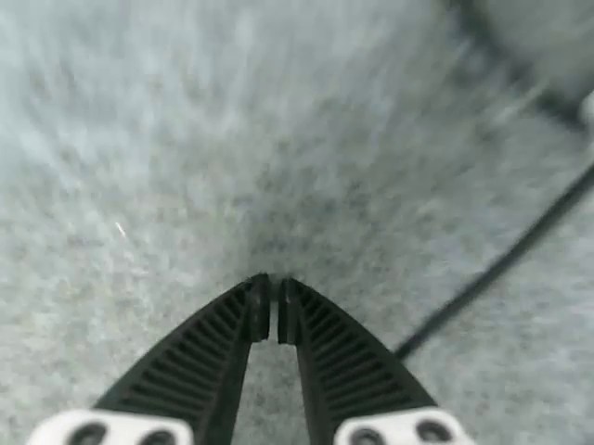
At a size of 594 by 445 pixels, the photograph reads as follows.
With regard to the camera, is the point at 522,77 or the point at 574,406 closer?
the point at 522,77

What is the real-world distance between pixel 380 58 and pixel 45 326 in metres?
0.131

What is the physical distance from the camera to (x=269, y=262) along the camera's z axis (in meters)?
0.130

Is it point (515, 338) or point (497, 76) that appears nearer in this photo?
point (497, 76)

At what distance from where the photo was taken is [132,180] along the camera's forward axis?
12.3 centimetres

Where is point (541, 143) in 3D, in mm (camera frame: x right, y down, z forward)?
(70, -21, 118)

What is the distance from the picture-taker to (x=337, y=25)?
4.30 inches

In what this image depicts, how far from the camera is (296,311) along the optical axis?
11.0 centimetres

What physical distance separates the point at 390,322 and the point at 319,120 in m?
0.068

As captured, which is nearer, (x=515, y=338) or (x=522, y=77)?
(x=522, y=77)

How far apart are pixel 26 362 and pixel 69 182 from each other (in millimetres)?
66

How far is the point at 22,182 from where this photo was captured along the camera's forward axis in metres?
0.123

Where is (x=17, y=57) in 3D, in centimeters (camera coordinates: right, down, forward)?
(-7.4, -4.3, 11.3)

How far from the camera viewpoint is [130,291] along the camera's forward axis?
133mm

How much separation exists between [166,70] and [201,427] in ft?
0.287

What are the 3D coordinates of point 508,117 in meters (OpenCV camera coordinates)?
(0.059, -0.028, 0.116)

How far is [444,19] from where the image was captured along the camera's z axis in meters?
0.108

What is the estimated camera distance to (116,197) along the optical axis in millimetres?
124

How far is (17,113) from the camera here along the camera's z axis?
11.7 centimetres

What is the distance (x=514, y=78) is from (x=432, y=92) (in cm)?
2.2
